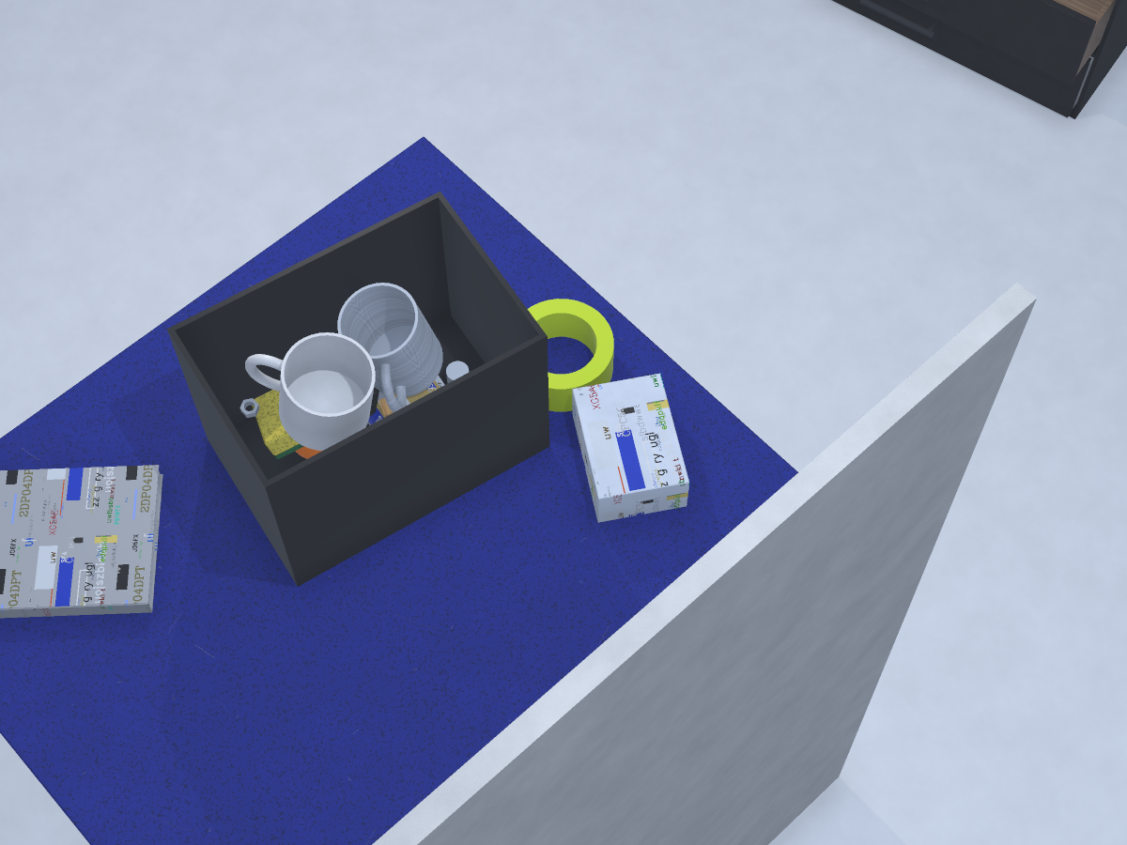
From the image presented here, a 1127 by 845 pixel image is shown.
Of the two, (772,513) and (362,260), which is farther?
(362,260)

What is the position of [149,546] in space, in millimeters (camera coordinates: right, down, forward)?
(-417, 125, 1813)

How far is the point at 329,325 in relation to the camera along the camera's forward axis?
1.846 meters

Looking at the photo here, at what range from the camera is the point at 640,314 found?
2754 millimetres

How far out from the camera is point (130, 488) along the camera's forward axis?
1.845m

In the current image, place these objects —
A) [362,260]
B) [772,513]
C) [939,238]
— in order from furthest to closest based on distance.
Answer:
[939,238], [362,260], [772,513]

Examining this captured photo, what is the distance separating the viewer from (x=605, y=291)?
9.103 ft

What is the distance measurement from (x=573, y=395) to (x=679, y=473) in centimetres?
14.3

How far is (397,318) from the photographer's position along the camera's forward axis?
1.821 m

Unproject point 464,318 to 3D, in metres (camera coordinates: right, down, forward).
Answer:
(-0.106, -0.111, 1.922)

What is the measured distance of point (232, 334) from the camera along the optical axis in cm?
176.3

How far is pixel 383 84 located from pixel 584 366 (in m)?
1.242

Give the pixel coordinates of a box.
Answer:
(629, 448)

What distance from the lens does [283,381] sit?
5.421 feet

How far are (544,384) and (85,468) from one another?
48.8 cm

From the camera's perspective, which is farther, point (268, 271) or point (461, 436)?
point (268, 271)

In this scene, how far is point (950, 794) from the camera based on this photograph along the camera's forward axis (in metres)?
2.386

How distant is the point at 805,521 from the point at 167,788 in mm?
728
